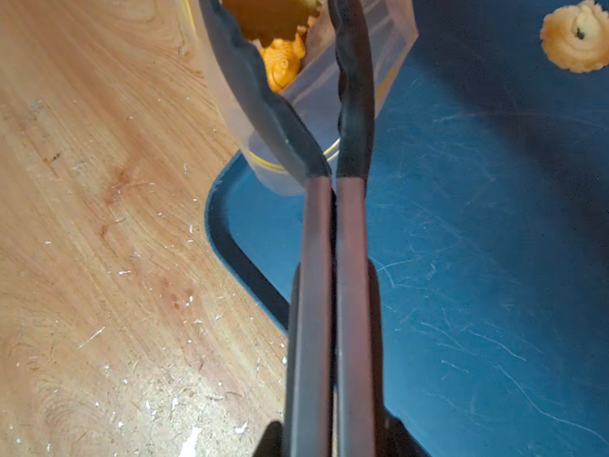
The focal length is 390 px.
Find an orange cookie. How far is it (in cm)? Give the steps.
Pixel: (580, 33)
Edge pixels: (574, 5), (593, 70)
Span in the image = √((593 − 574)² + (70 − 5)²) = 68 px
Actual span ≈ 3.7 cm
Depth = focal length × actual span / span in the image = 390 × 3.7 / 68 = 21.2 cm
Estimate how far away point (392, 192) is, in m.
0.232
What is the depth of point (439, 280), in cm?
21.7
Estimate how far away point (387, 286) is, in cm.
22.2
